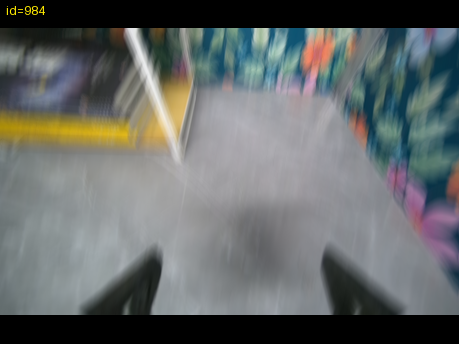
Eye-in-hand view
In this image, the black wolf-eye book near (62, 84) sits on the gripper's left.
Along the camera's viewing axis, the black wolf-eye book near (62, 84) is 0.215 m out.
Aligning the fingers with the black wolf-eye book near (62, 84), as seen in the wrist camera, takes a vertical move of 0.082 m up.
